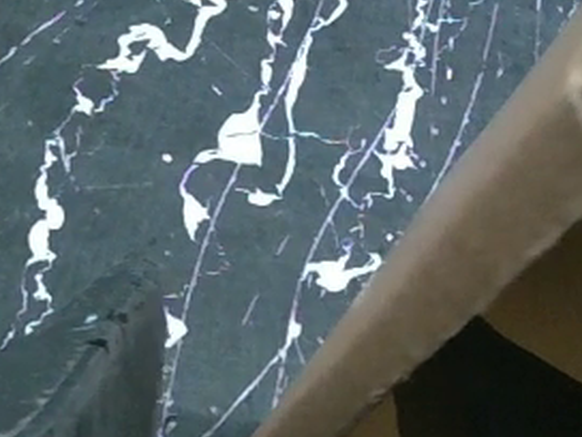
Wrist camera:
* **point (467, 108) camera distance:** 0.295 m
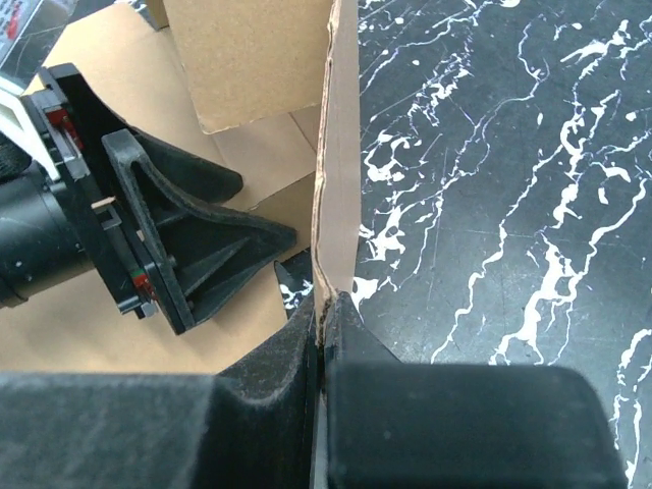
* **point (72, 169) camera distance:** 0.175 m
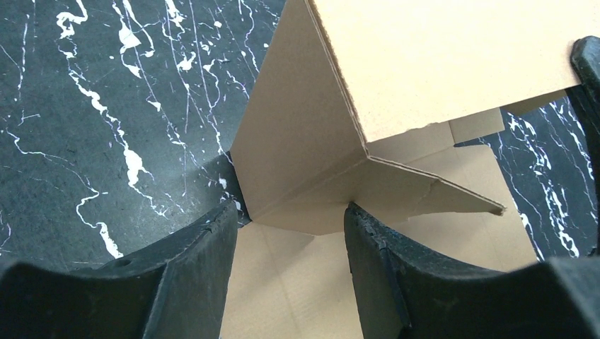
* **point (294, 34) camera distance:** 0.114 m
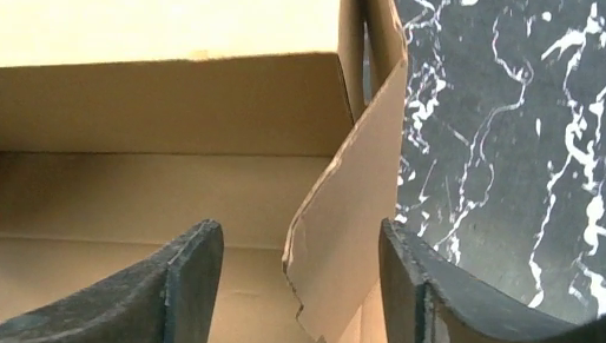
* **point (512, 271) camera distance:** 0.270 m
